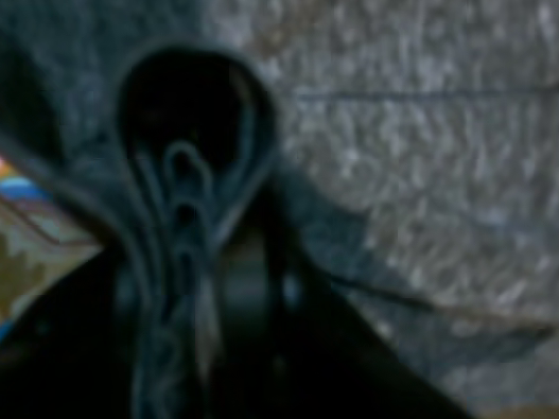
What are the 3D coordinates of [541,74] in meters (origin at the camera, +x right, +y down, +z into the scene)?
(0.045, -0.023, 0.111)

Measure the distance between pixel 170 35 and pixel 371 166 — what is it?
0.045 metres

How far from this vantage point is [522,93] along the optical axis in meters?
0.112

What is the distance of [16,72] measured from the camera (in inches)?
3.45

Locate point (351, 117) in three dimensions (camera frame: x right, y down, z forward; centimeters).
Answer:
(1.2, -1.6, 10.8)

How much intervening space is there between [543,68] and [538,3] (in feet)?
0.038

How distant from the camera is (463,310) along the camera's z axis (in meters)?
0.137

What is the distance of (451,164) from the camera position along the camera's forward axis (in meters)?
0.117

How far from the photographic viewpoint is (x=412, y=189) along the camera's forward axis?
0.387 feet

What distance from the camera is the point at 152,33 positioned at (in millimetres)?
92

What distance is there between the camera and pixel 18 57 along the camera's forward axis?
0.088 metres

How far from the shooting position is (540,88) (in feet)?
0.367

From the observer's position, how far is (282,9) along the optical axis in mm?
97

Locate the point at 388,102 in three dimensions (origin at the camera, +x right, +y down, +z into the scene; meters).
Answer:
(0.019, -0.019, 0.108)

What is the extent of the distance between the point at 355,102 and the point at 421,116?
1.3cm

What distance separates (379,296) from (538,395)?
0.060 metres

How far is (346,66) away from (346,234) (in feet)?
0.111
